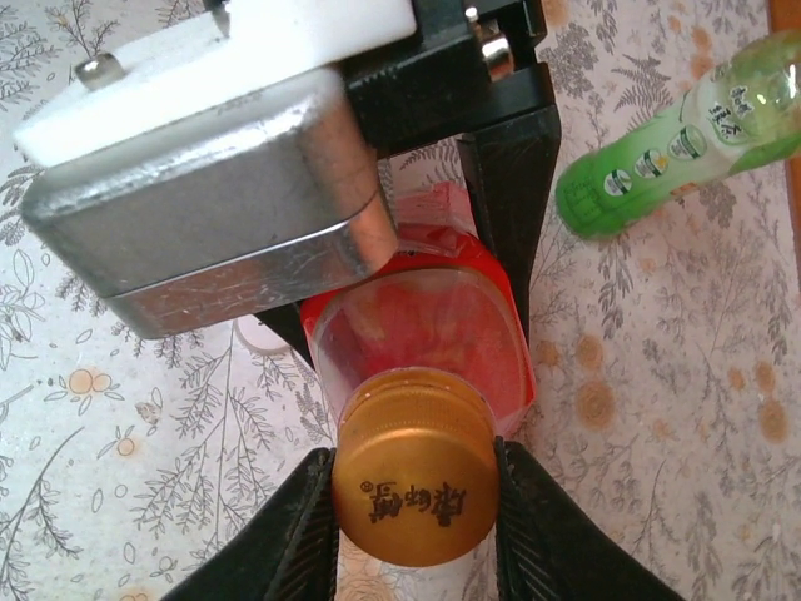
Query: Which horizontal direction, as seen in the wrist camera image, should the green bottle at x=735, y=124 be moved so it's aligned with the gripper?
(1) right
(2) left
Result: (2) left
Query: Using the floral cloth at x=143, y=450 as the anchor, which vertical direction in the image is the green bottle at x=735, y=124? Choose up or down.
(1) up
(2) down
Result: (1) up
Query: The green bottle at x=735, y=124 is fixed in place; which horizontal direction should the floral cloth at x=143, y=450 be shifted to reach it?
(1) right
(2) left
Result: (1) right
